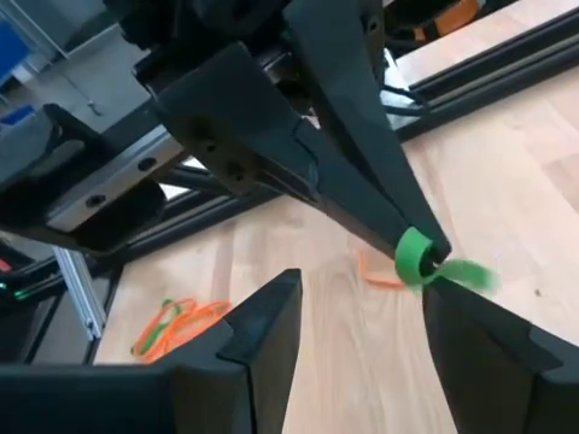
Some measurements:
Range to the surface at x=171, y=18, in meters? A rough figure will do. Approx. 0.12 meters
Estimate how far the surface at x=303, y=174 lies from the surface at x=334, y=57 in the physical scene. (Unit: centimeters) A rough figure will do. Approx. 3 centimeters
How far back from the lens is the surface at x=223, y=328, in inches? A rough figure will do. Approx. 3 inches
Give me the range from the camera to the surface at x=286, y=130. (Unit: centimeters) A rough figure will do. Approx. 11 centimeters
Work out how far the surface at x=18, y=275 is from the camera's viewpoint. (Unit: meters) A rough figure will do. Approx. 0.64 meters
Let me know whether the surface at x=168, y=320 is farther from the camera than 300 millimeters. Yes
